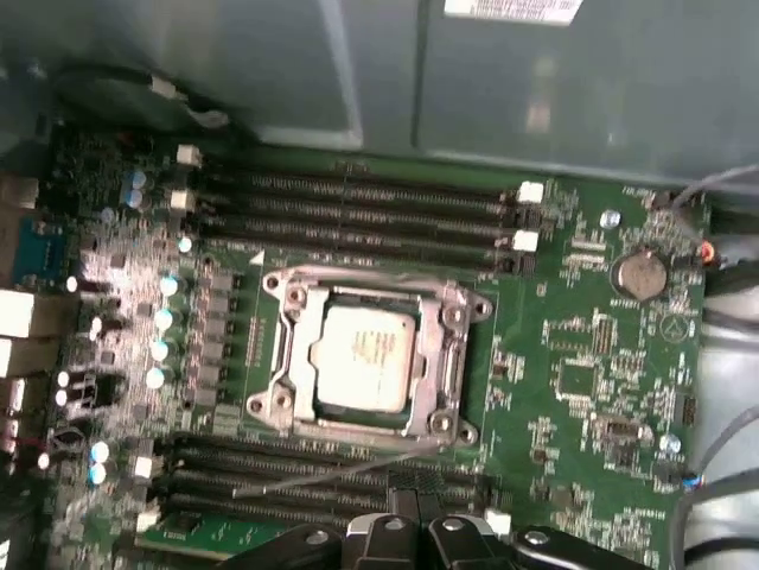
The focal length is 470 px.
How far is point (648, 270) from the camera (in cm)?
20.0
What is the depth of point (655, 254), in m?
0.201
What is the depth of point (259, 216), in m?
0.215
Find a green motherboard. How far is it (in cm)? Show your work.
Pixel: (573, 276)
Edge pixels: (64, 349), (696, 350)
Span in pixels = sqrt((696 - 64)**2 + (350 - 349)**2) = 632 px
Actual span ~ 28.6 cm
Depth = focal length * actual span / span in pixels = 470 * 28.6 / 632 = 21.3 cm
